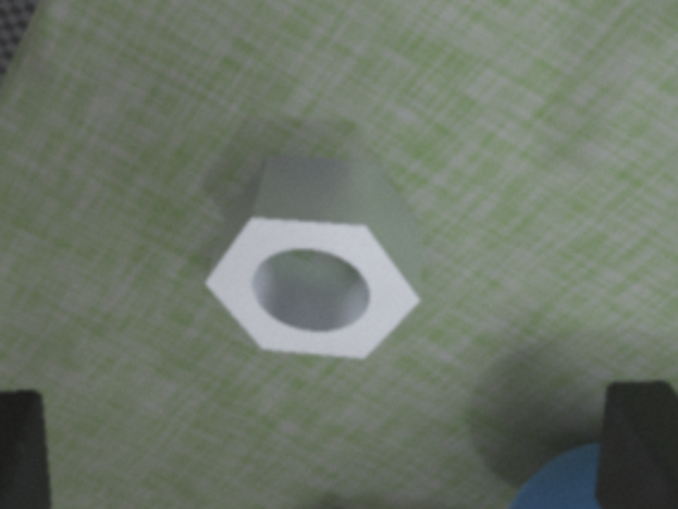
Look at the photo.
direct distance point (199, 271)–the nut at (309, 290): 2.5 centimeters.
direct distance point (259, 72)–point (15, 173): 5.5 centimeters.
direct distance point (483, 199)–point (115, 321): 8.4 centimeters.
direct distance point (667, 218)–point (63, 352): 12.8 centimeters.
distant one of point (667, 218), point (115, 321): Point (115, 321).
